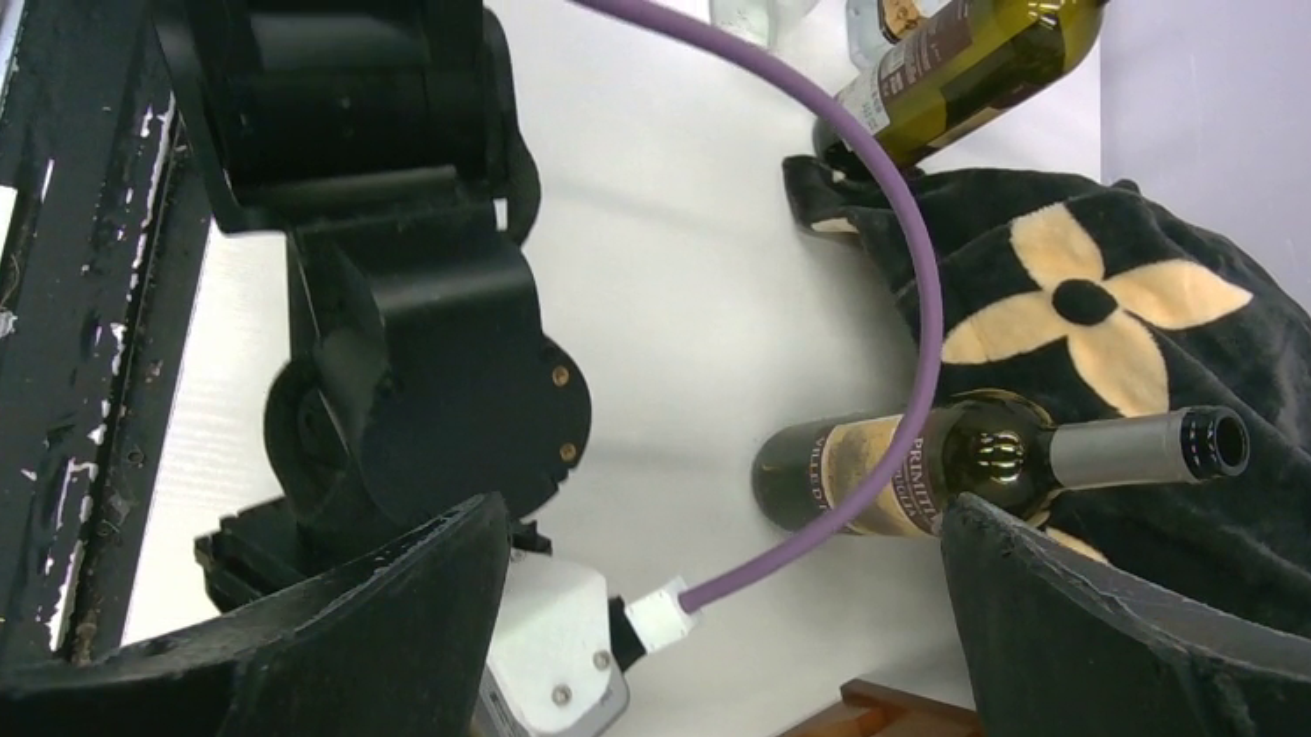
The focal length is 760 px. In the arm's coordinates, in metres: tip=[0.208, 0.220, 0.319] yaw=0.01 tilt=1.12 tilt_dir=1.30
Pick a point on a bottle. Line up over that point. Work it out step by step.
Bottle: at (990, 451)
Where the gripper would land: (442, 532)
Offset right in the image ~ 0.199 m
Offset up in the image ~ 0.036 m
Image right, in the arm's axes = (cos(yaw), sin(yaw)) = (cos(0.01), sin(0.01)) = (1.000, 0.010)
Image up, in the arm's axes = (-sin(yaw), cos(yaw)) = (-0.010, 1.000)
Move = offset right * image right + offset up * image up = 0.199 * (1.000, 0.010) + 0.036 * (-0.010, 1.000) = (0.199, 0.038) m
Goal = tip + move = (0.208, 0.220) + (0.199, 0.038) = (0.407, 0.258) m
Distance to move = sqrt(0.199**2 + 0.038**2) = 0.203 m
Already lined up (within 0.02 m)? 0.203 >= 0.02, so no
